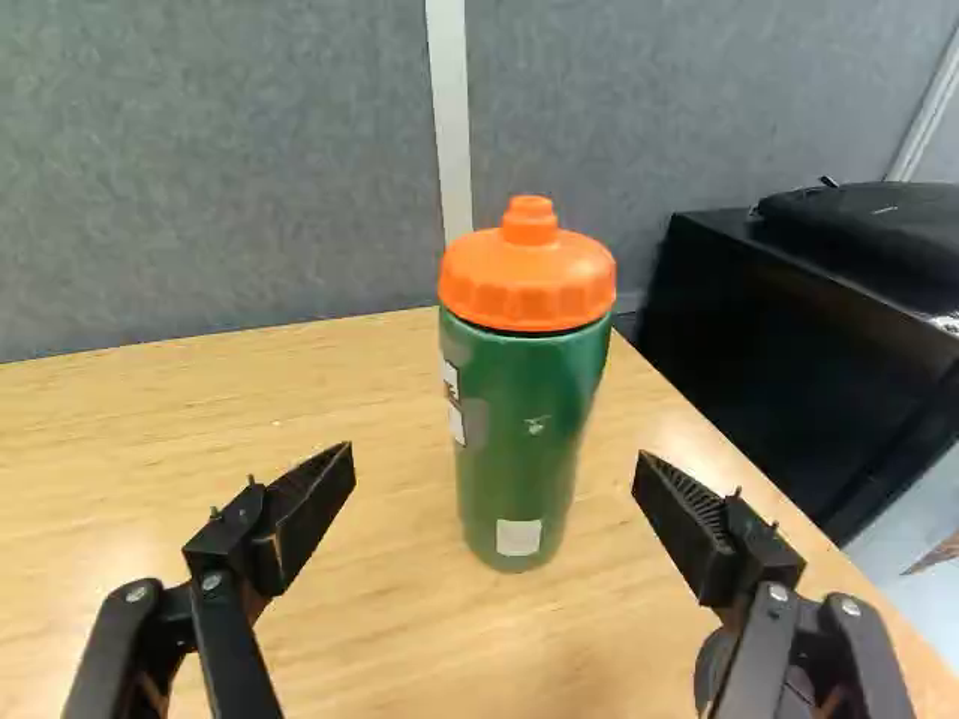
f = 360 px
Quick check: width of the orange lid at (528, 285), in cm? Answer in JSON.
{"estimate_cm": 6}
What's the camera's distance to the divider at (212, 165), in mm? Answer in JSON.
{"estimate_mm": 382}
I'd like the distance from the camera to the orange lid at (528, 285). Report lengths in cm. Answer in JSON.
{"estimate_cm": 11}
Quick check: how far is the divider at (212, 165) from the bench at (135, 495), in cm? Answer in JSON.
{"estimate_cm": 34}
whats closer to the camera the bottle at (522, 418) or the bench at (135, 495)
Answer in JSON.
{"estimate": "bottle"}
